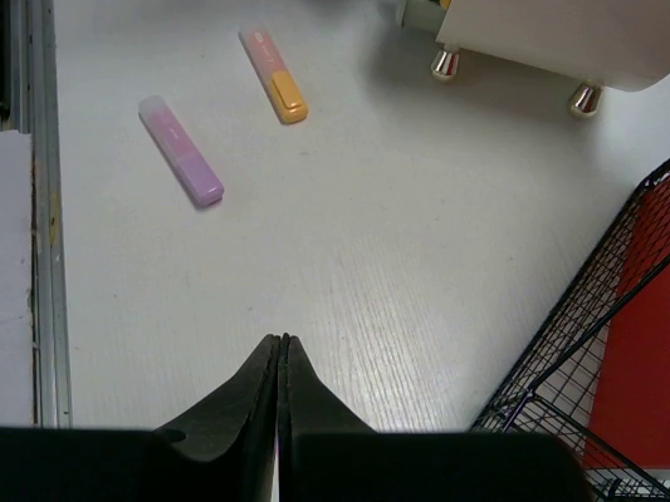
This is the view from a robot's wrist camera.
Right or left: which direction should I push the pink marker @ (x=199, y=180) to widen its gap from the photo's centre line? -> Left
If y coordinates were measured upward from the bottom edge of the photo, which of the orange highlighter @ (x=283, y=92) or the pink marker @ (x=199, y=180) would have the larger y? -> The orange highlighter
